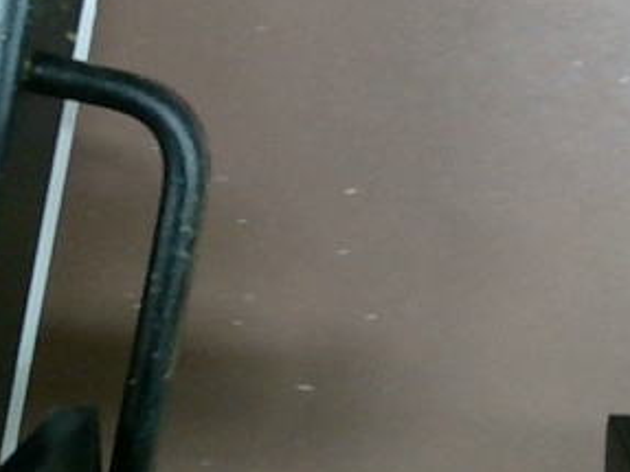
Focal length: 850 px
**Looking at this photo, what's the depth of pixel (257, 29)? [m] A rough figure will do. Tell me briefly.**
Looking through the camera, pixel (257, 29) is about 0.29m away.

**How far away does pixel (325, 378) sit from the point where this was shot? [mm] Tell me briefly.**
Pixel (325, 378) lies at roughly 309mm from the camera.

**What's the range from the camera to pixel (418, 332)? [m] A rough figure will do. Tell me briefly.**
Pixel (418, 332) sits 0.31m from the camera.

